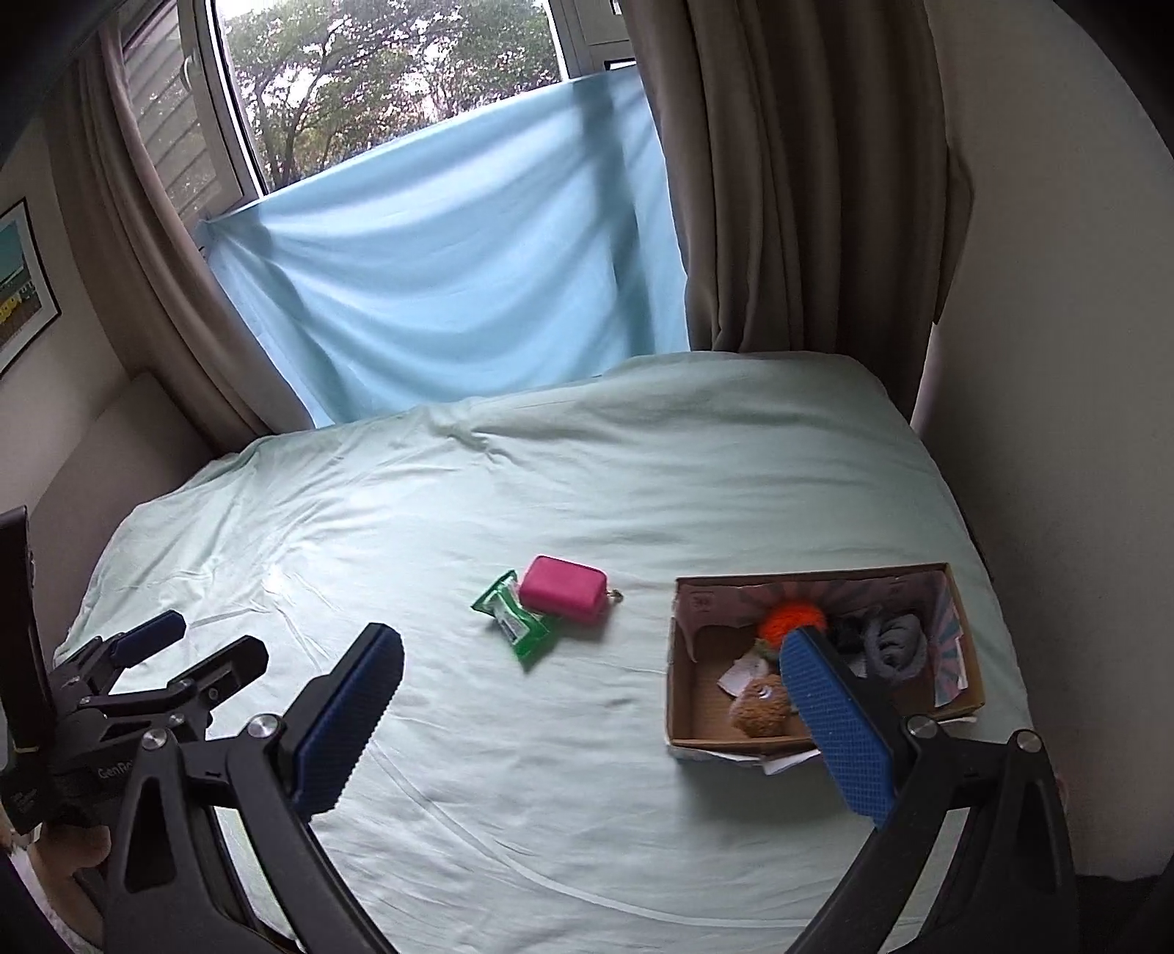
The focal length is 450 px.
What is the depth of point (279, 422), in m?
1.086
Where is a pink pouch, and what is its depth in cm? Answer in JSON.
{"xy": [560, 588], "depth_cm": 53.4}
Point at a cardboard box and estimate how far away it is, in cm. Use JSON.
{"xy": [715, 610], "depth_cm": 46.4}
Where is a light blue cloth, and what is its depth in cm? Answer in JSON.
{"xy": [499, 249], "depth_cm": 89.6}
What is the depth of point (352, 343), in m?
1.069
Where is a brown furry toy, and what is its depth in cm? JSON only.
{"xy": [764, 707], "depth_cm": 34.1}
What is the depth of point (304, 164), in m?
0.706
